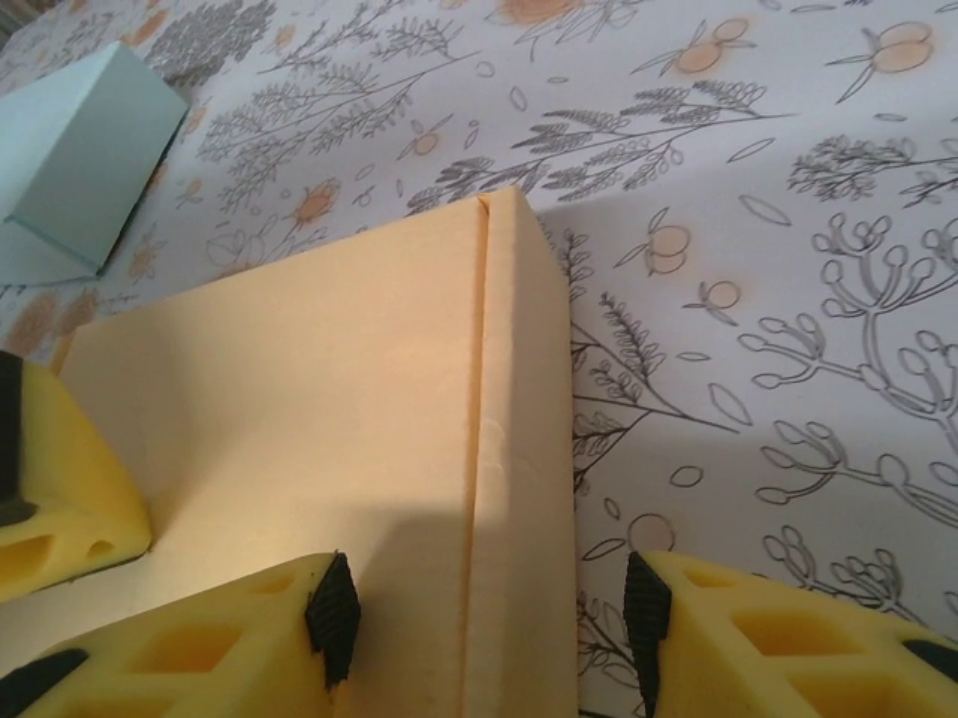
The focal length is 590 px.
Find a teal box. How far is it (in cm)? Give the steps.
Position in the image: (87, 130)
Endpoints: (93, 56), (93, 274)
Apparent size = 274 − 56 = 218 px
Real size ≈ 10.5 cm
Depth = focal length × real size / apparent size = 590 × 10.5 / 218 = 28.4 cm
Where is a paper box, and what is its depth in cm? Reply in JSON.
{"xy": [361, 397], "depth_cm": 11.1}
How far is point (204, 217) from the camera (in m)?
0.252
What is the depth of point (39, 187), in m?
0.248
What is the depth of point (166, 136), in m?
0.296
